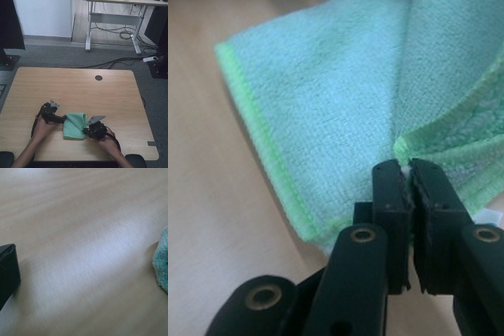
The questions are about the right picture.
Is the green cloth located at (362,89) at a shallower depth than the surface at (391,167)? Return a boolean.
false

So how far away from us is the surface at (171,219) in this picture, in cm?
Approximately 13.6 cm.

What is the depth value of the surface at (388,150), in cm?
The camera is 9.9 cm from the surface at (388,150).

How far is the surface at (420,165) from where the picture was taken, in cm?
Looks like 8.6 cm.

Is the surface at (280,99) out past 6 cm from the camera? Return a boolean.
true

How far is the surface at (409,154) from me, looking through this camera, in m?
Roughly 0.096 m.

